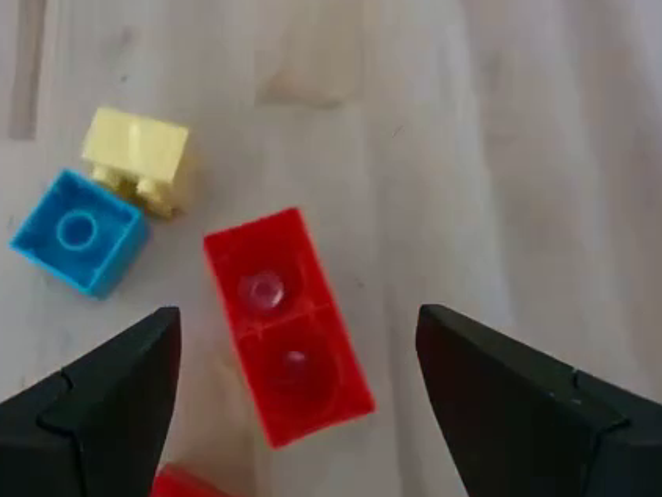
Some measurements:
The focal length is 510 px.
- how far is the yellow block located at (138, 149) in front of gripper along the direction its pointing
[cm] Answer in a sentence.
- In the pointing direction, the distance still to close between the jaws and the yellow block located at (138, 149) is 6.7 centimetres.
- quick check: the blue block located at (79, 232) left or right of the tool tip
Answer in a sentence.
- For alignment with the blue block located at (79, 232), the direction of travel is left.
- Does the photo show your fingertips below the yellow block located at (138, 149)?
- Yes.
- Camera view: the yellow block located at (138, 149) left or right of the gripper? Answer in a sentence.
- In the photo, the yellow block located at (138, 149) is found to the left of the gripper.
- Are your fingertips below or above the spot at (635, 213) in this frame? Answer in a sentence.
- The fingertips appear below the spot at (635, 213) in the frame.
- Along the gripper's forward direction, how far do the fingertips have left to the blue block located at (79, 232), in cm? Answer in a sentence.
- Counting only the direction the gripper points, the blue block located at (79, 232) is ahead of the jaw tips by 6.3 centimetres.
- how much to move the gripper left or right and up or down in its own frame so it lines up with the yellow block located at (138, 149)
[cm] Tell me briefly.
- You'd move 4.9 centimetres to the left and 2.6 centimetres up.
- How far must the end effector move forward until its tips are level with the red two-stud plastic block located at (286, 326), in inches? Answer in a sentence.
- The approach depth from the fingertips to the red two-stud plastic block located at (286, 326) is about 1.2 inches.
